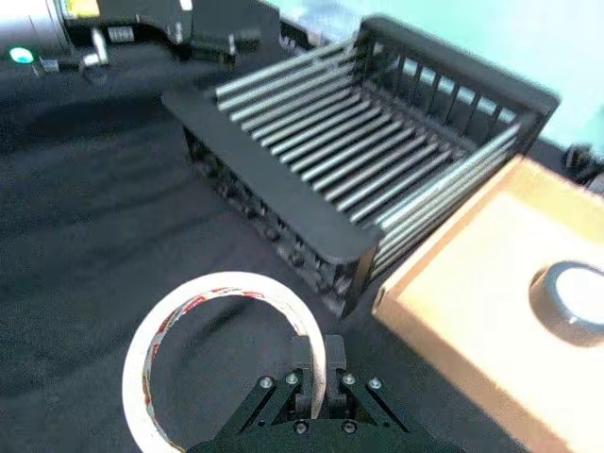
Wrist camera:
| the spot at [381, 99] to the black box at pixel [274, 204] dist (cm) | 27 |
| the spot at [475, 124] to the spot at [228, 213] dist (cm) | 27 |
| the spot at [41, 77] to the spot at [110, 257] dist (cm) | 33 |
| the spot at [50, 321] to the spot at [132, 106] dist (cm) | 28 |
| the spot at [132, 106] depth from viewpoint (cm) | 45 |
